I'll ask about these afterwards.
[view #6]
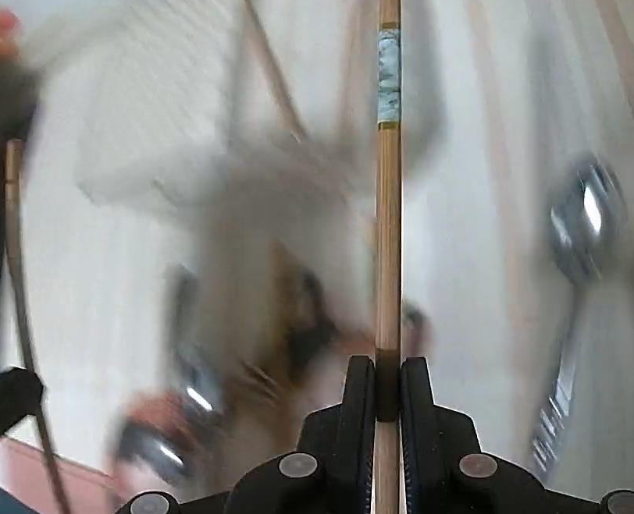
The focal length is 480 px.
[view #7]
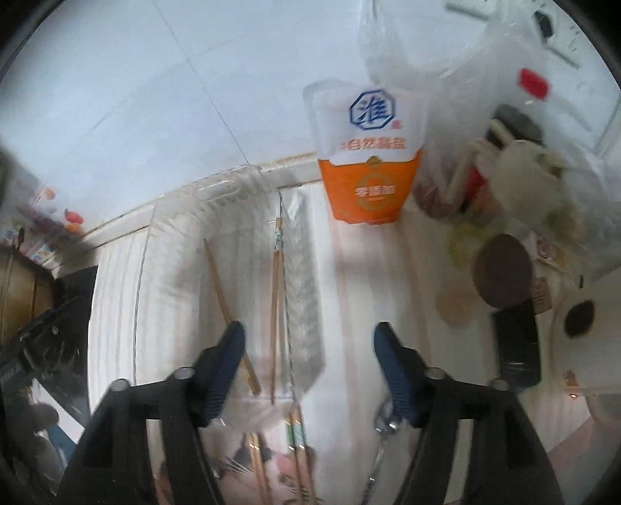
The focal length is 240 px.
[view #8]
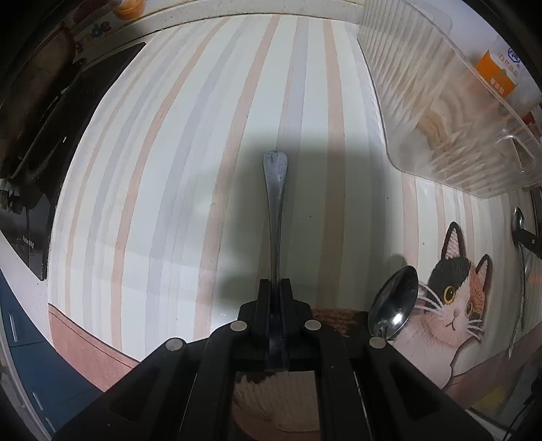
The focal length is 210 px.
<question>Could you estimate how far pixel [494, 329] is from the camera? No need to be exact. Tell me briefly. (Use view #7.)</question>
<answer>Maybe 22 centimeters.</answer>
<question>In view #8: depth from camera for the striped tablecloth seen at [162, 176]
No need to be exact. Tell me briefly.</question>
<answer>Somewhere near 18 centimeters.</answer>
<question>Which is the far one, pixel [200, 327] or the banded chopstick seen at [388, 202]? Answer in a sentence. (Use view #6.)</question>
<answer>Pixel [200, 327] is the more distant one.</answer>
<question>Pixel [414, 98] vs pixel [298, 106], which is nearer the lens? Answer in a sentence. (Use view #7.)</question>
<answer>The nearer one is pixel [414, 98].</answer>
